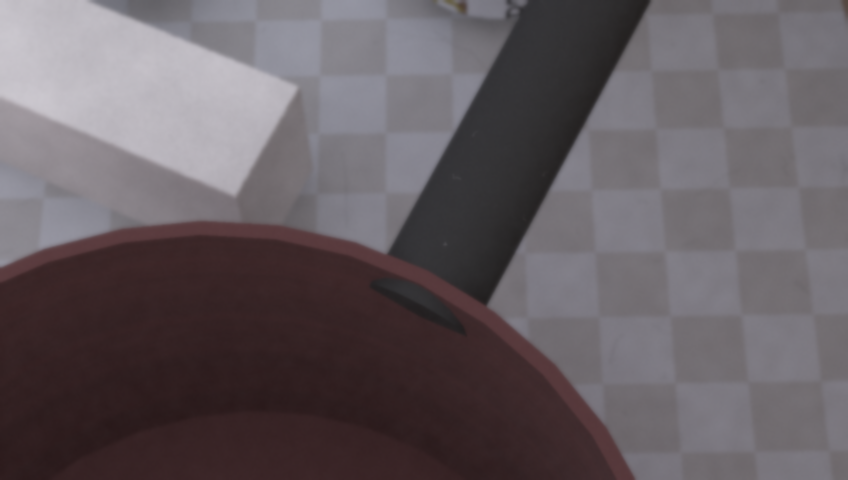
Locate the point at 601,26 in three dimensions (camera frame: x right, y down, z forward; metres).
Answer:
(0.034, -0.041, 0.321)

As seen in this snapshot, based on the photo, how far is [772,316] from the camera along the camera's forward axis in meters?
0.406

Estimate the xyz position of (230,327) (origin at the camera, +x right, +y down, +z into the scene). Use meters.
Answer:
(-0.041, 0.018, 0.351)

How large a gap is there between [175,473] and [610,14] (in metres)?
0.150

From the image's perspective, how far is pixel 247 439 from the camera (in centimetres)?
39.1

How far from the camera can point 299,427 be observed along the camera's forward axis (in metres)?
0.392

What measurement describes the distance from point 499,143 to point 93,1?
0.175 meters

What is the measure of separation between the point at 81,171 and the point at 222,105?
4.5 centimetres

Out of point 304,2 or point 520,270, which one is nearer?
point 520,270

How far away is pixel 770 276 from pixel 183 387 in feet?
0.478

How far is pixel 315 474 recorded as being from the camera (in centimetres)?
38.7

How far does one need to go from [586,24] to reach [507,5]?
114mm

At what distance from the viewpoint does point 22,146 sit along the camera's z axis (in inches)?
16.18

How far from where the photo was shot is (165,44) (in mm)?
394

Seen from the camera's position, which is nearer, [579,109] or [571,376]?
[579,109]

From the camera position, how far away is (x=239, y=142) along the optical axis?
0.383 meters

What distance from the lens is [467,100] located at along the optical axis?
434mm

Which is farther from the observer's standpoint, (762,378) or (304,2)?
(304,2)

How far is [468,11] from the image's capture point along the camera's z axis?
1.431 ft

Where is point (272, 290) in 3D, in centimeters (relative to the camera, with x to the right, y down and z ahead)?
(-3.0, 1.0, 33.3)

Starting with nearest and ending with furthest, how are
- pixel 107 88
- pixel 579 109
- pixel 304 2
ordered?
1. pixel 579 109
2. pixel 107 88
3. pixel 304 2

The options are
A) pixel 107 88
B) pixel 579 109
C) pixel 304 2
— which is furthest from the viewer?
pixel 304 2

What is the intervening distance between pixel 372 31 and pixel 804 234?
0.407 feet
